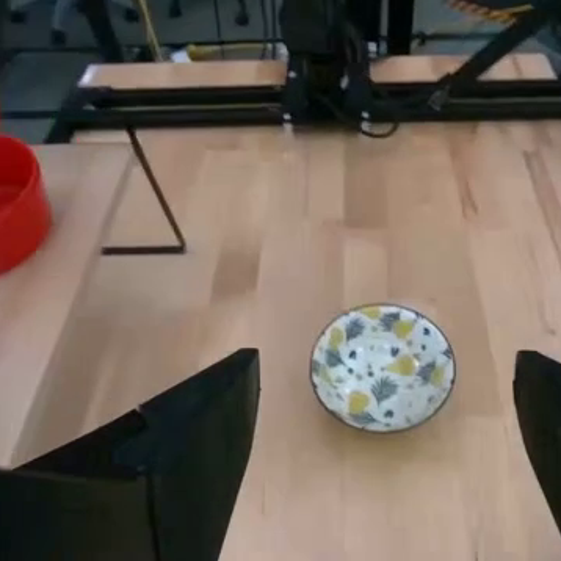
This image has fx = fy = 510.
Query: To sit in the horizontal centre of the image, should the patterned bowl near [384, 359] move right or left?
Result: left
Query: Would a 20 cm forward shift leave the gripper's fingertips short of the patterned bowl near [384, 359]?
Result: Yes
